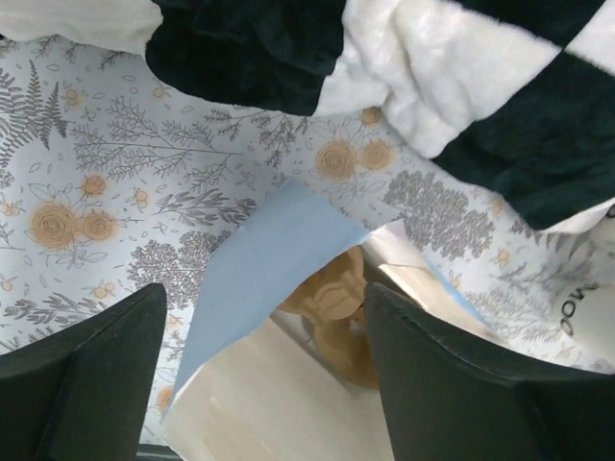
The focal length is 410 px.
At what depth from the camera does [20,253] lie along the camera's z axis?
376mm

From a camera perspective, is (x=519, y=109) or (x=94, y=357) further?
(x=519, y=109)

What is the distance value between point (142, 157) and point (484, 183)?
0.32m

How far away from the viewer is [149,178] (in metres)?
0.39

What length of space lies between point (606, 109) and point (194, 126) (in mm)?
323

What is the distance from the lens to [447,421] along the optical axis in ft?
0.28

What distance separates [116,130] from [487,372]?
1.259 feet

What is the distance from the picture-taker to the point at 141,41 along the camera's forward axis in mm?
302

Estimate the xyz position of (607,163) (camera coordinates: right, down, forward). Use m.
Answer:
(0.232, -0.052, 0.339)

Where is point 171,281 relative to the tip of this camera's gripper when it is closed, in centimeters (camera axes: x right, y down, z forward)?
(-12.3, 3.2, 25.8)

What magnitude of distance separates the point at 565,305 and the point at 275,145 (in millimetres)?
359

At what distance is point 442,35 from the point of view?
0.26m

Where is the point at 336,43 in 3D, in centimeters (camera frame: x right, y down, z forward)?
(1.8, -11.8, 26.4)

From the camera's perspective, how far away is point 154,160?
15.06 inches

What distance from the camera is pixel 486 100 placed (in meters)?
0.30

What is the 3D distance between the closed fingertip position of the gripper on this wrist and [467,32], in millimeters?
209

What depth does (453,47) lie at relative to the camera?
0.878 ft

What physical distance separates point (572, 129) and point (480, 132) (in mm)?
60

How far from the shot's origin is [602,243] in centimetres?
46.3

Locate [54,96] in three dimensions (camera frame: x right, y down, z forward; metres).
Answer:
(-0.231, -0.122, 0.357)

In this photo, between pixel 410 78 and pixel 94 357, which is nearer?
pixel 94 357

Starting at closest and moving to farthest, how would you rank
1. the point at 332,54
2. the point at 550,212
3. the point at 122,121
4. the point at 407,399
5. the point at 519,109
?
the point at 407,399 < the point at 332,54 < the point at 519,109 < the point at 122,121 < the point at 550,212

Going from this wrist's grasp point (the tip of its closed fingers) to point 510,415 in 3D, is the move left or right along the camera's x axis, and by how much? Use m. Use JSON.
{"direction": "right", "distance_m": 0.045}

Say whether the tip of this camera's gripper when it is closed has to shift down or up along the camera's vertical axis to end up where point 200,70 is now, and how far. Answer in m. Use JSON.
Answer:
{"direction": "up", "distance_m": 0.135}

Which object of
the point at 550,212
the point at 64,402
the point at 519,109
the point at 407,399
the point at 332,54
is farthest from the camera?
the point at 550,212

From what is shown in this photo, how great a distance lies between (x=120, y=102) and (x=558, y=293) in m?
0.51
